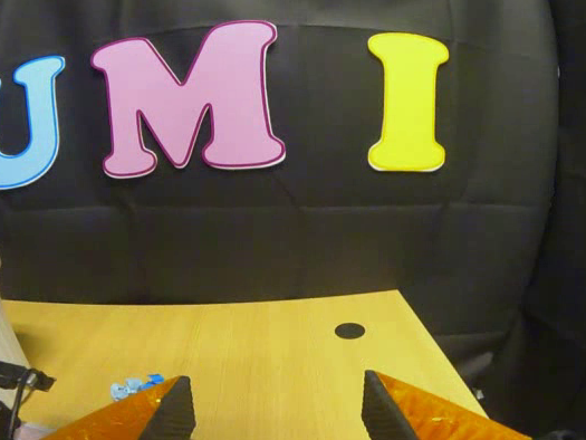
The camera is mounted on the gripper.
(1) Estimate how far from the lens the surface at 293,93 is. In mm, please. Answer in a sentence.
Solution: The depth of the surface at 293,93 is 586 mm.
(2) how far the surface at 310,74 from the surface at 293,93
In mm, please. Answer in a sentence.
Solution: Taking depth into account, the surface at 310,74 and the surface at 293,93 are 51 mm apart.
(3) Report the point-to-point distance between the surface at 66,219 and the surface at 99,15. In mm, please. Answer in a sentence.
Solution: The Euclidean distance from the surface at 66,219 to the surface at 99,15 measures 475 mm.
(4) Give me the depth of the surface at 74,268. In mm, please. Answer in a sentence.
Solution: From the viewpoint of this photo, the surface at 74,268 is 671 mm away.
